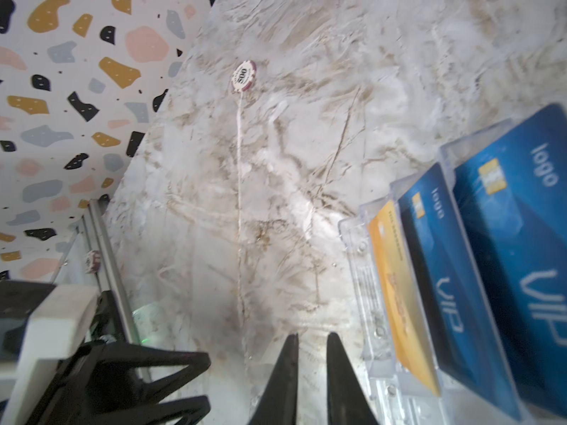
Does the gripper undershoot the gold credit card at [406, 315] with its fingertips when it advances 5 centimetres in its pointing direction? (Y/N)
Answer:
N
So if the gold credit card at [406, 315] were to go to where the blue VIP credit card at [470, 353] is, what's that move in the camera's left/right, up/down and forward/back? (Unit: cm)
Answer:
1.3 centimetres right, then 0.1 centimetres down, then 3.2 centimetres back
